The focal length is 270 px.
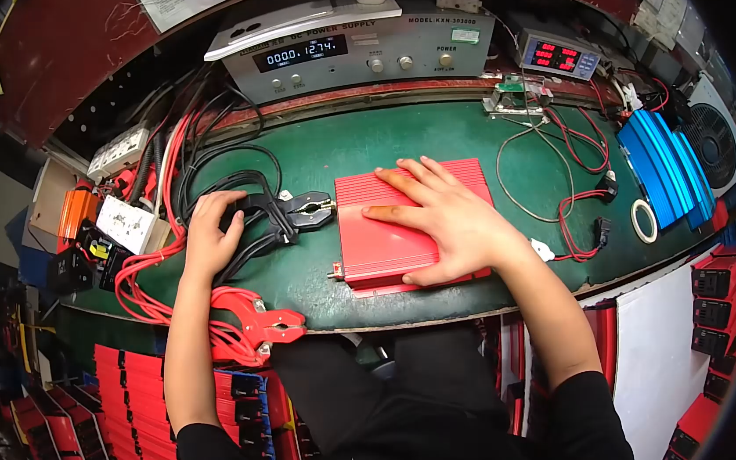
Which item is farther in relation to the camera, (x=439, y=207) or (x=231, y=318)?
(x=231, y=318)

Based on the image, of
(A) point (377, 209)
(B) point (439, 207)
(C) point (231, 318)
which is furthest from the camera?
(C) point (231, 318)

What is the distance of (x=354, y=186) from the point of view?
13.77 inches

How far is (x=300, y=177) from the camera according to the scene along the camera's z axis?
0.438 meters

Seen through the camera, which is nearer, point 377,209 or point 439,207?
point 439,207

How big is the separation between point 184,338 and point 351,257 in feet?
0.837

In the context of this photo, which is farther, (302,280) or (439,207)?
(302,280)

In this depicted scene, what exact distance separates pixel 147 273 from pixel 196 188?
0.201 metres

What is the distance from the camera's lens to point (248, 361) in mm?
313

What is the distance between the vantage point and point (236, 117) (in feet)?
1.425

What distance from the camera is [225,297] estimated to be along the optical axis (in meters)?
0.357

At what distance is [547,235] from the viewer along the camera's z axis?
0.368 metres

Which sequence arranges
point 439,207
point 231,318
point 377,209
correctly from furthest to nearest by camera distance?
point 231,318, point 377,209, point 439,207

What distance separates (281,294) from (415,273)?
0.671 feet

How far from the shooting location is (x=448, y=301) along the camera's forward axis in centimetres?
35.9

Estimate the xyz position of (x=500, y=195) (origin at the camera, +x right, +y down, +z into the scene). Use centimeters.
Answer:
(21.5, -5.6, 39.9)

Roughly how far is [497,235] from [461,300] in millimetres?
129

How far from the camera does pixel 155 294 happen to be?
37.5cm

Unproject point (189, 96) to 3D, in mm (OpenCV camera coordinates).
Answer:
(-419, -326, 484)

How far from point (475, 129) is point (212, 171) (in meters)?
0.514

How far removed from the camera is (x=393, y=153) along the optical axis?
1.443 ft

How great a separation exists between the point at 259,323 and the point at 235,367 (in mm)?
490

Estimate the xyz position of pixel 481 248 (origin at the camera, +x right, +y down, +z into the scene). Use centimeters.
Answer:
(12.0, 1.9, 26.8)
